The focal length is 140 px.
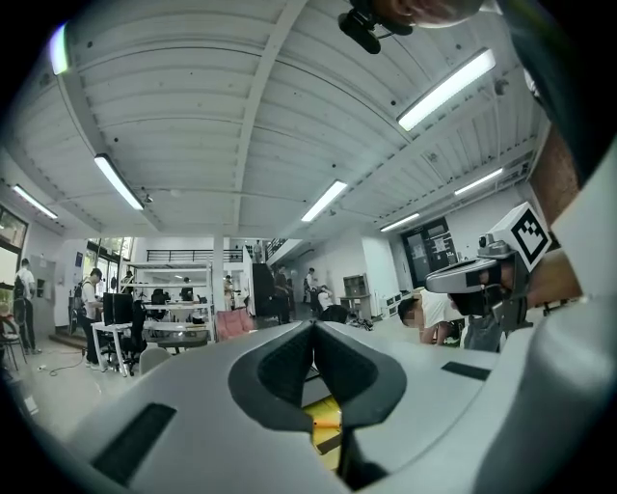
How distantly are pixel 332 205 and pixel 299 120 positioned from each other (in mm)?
2016

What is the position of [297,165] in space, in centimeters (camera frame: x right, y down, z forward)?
(-21.2, -121.5, 194.7)

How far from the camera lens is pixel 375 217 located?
13.484 feet

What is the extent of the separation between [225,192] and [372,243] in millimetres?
4121

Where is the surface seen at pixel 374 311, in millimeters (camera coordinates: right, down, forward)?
(1783, 1776, 3804)

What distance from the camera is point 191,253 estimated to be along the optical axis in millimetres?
6301

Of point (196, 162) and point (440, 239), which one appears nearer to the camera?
point (196, 162)

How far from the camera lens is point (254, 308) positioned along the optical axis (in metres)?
4.707

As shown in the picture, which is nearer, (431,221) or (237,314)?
(237,314)

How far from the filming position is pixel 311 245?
571.3 cm

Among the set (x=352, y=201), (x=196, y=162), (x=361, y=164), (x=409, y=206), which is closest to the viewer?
(x=196, y=162)

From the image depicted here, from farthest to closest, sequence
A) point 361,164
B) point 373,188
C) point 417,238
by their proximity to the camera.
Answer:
point 417,238
point 373,188
point 361,164

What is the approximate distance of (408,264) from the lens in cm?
513.9

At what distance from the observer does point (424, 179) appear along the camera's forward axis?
96.39 inches

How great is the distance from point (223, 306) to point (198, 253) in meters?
5.477

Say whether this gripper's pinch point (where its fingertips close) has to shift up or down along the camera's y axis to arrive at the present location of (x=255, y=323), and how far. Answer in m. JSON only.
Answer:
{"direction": "down", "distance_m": 2.178}

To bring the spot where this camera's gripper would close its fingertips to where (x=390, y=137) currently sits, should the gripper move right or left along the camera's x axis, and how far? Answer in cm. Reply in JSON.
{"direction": "right", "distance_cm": 105.6}

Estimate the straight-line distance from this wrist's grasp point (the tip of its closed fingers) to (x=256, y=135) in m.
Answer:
1.972

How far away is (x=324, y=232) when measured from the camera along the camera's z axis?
188.04 inches

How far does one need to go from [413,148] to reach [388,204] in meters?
1.873

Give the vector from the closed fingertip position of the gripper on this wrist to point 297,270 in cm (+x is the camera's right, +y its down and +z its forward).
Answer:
(-65.4, 91.0, 630.1)

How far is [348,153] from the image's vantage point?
5.987ft

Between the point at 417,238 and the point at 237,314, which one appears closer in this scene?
the point at 237,314

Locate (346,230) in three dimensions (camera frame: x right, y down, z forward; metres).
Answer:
(1.121, -0.613, 4.639)

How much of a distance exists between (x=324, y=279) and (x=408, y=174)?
420.3 cm

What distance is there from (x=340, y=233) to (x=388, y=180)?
2505mm

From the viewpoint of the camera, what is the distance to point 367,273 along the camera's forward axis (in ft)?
13.064
